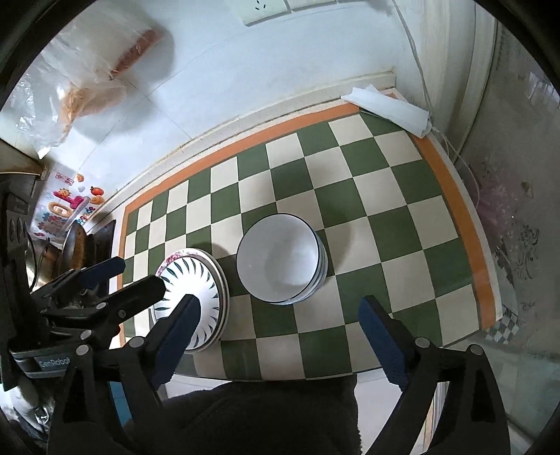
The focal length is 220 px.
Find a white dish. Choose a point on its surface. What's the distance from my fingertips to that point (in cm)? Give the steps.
Where the fingertips would meet: at (282, 297), depth ≈ 12.9 cm
White dish: at (279, 251), depth ≈ 32.0 cm
Ahead = object depth - fingertip depth = 32.0 - 12.9 = 19.1 cm
Right of the fingertips ≈ -0.3 cm
Down from the fingertips ≈ -1.6 cm
Distance = √(ahead² + right² + down²) = √(19.1² + (-0.3)² + (-1.6)²) = 19.2 cm
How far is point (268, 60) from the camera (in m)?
0.34
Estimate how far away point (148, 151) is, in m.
0.50
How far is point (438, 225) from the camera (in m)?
0.29
